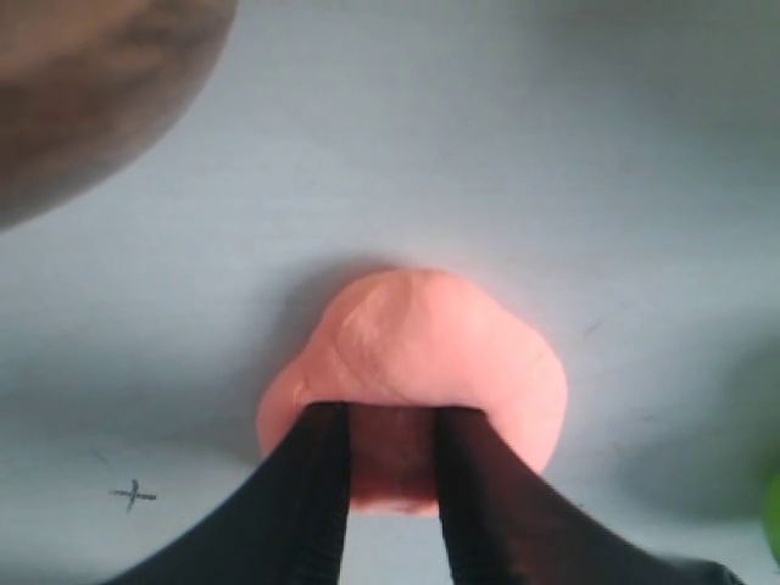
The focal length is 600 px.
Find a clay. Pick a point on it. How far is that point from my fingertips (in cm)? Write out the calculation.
Where the fingertips would meet: pixel (396, 436), depth ≈ 12.0 cm
Clay: pixel (407, 341), depth ≈ 10.9 cm
Forward = object depth − fingertip depth = 10.9 − 12.0 = -1.1 cm
Right of the fingertips ≈ 0.2 cm
Down from the fingertips ≈ -2.0 cm
Total distance = √(forward² + right² + down²) = √((-1.1)² + 0.2² + (-2.0)²) = 2.3 cm
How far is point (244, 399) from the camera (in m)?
0.13
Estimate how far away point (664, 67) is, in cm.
10.3
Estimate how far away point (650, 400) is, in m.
0.13
